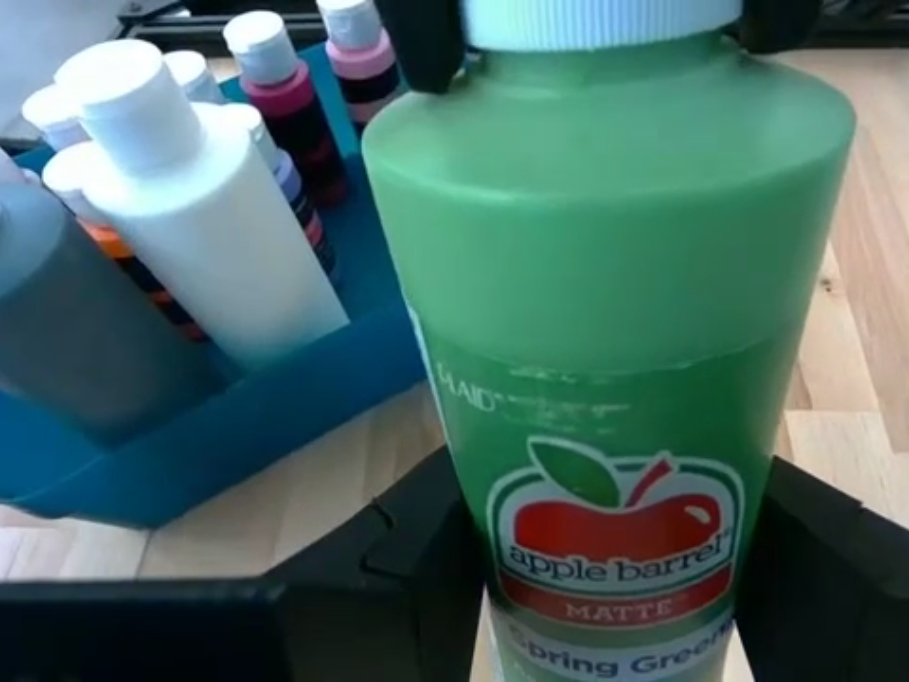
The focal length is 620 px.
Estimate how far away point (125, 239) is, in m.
0.18
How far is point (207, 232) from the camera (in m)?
0.18
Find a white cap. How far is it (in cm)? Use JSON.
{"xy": [256, 38], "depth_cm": 27.9}
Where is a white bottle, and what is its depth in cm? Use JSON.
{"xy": [184, 190], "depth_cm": 17.1}
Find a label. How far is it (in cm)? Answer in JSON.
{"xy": [614, 463], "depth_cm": 6.1}
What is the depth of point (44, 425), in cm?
24.2
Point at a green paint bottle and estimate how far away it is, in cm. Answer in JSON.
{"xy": [605, 177], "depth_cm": 4.7}
